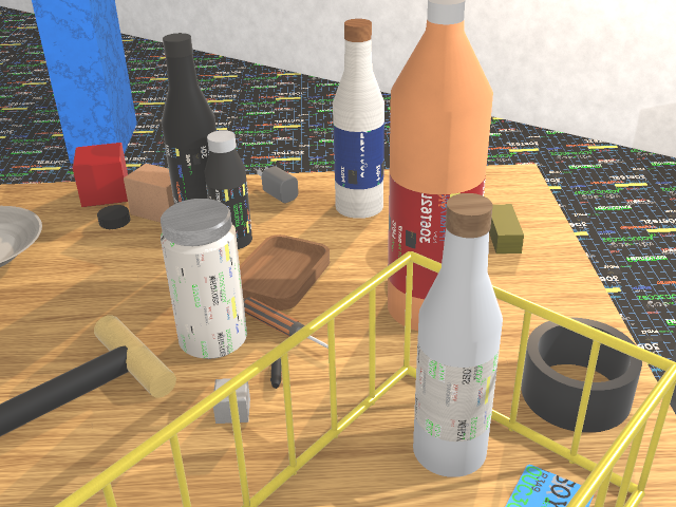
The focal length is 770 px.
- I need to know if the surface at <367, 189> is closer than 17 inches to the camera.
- no
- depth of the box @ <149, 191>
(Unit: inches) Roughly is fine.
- 37 inches
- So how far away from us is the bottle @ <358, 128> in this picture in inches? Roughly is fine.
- 35 inches
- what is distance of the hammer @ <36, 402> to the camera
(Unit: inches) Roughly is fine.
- 26 inches
